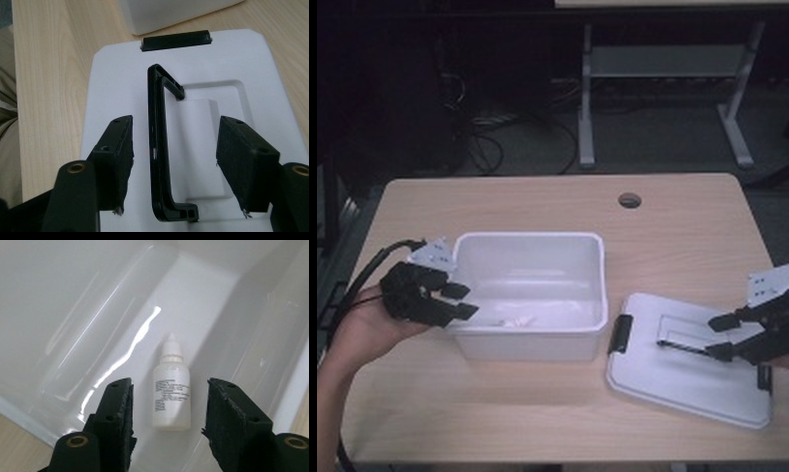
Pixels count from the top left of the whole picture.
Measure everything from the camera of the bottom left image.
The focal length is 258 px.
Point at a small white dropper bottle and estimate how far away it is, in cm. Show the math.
Location: (170, 395)
Opposite edges: (153, 382), (189, 382)
Apparent size = 189 - 153 = 36 px
Physical size: about 3.2 cm
Distance from the camera = focal length * physical size / apparent size = 258 * 3.2 / 36 = 22.9 cm
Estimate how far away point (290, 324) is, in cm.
25.8
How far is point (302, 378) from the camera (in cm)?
10.6
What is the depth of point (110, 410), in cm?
8.1
